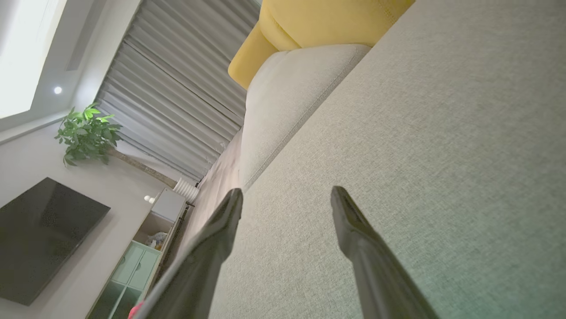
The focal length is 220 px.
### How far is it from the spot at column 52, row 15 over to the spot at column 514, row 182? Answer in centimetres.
Looks like 370.5 centimetres.

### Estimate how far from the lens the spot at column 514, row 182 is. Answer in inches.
4.8 inches from the camera.

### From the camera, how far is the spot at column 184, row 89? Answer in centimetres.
That's 342.7 centimetres.

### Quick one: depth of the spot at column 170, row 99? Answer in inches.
Maybe 136.7 inches.

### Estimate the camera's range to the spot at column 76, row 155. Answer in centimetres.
The spot at column 76, row 155 sits about 271.1 centimetres away.

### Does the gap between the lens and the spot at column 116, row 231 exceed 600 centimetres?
No.

